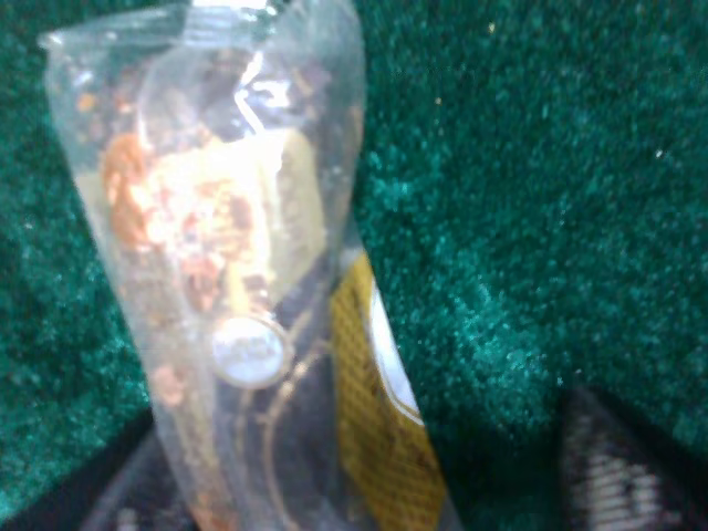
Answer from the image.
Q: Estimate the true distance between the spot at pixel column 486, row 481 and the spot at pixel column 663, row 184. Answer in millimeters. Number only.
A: 63
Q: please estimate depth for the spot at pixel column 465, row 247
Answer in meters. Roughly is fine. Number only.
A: 0.12
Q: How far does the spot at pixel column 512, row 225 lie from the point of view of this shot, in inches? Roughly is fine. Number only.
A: 5
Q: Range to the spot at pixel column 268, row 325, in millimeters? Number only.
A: 86
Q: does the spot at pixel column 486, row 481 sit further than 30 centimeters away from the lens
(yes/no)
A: No.
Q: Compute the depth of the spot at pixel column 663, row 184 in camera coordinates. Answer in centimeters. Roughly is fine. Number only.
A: 12
